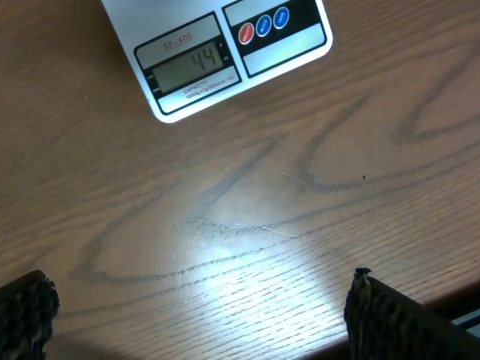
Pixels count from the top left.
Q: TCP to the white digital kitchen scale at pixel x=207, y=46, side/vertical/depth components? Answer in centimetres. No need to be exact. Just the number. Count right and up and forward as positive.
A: (0, 6, 19)
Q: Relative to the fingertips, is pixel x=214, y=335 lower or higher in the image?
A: lower
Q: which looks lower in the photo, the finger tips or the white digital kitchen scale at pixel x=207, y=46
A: the finger tips
